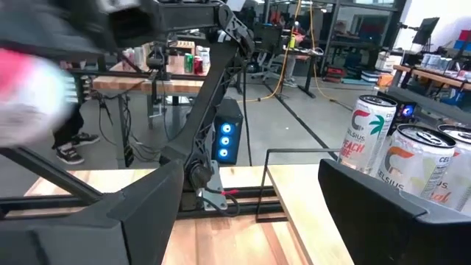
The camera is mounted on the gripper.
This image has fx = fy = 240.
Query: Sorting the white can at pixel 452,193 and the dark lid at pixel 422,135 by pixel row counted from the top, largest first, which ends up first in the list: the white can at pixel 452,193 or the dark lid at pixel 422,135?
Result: the white can
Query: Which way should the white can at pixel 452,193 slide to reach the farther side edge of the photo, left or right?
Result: left
